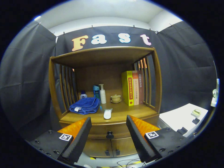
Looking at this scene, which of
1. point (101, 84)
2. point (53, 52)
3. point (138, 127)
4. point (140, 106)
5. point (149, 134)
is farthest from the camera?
point (53, 52)

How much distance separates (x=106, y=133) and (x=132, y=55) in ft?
1.746

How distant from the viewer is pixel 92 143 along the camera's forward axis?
0.290 m

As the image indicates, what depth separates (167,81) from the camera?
3.013 ft

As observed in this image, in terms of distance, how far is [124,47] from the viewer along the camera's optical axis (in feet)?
1.082

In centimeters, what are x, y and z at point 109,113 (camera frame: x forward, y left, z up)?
(35.0, 1.3, -16.7)

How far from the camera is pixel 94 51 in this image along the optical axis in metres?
0.340

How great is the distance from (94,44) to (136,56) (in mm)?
701

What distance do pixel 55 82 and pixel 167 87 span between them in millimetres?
1594

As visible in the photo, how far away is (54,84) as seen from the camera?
31.6cm

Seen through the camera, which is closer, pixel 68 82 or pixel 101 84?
pixel 68 82

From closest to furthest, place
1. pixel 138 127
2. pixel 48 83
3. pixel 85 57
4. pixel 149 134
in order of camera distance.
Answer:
pixel 149 134 → pixel 138 127 → pixel 85 57 → pixel 48 83

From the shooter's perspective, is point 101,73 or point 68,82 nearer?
point 68,82

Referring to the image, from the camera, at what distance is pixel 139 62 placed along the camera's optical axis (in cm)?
56.8

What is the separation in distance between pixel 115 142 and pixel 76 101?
47.4 centimetres

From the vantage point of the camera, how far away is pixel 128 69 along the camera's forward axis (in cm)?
68.1

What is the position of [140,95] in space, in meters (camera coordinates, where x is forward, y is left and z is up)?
(0.516, -0.204, -0.093)

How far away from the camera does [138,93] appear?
1.685ft

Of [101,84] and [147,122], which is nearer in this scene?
[147,122]

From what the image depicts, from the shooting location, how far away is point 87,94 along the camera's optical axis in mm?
655

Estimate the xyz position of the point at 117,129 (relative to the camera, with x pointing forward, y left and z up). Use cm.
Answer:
(30.5, -3.2, -25.0)

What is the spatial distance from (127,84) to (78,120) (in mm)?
400

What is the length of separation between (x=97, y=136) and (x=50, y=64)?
0.506 metres
